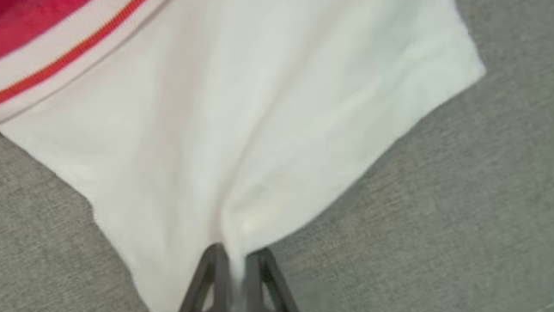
[request] please estimate depth for pixel (x=37, y=307)
Use a full sentence.
[reply] Pixel (x=37, y=307) appears at a camera distance of 12.4 cm.
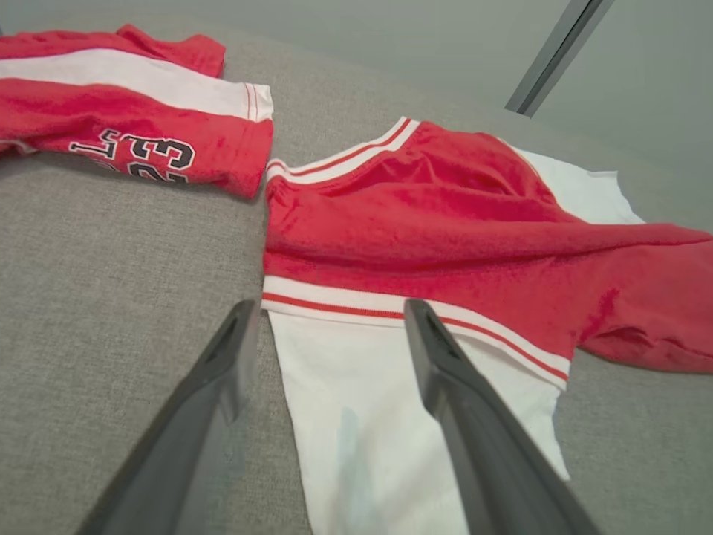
[request] please estimate depth for pixel (x=615, y=484)
Use a full sentence.
[reply] Pixel (x=615, y=484) appears at a camera distance of 17.6 cm.
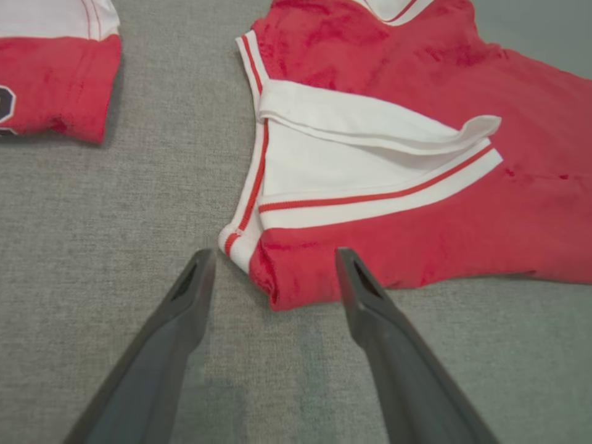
[request] please estimate depth for pixel (x=472, y=31)
Use a full sentence.
[reply] Pixel (x=472, y=31) appears at a camera distance of 24.9 cm.
